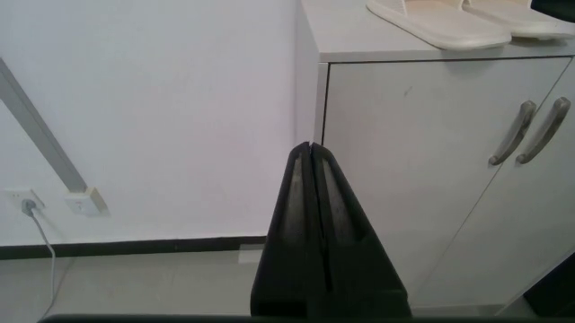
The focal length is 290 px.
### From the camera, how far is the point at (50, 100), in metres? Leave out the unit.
0.522

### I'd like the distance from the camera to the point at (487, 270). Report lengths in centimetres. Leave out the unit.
51.2

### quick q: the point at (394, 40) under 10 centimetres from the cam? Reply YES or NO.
NO

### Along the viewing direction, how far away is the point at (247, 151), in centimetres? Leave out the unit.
61.3

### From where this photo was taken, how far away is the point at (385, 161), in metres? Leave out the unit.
0.323

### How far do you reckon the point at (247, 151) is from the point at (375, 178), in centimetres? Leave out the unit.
33.2

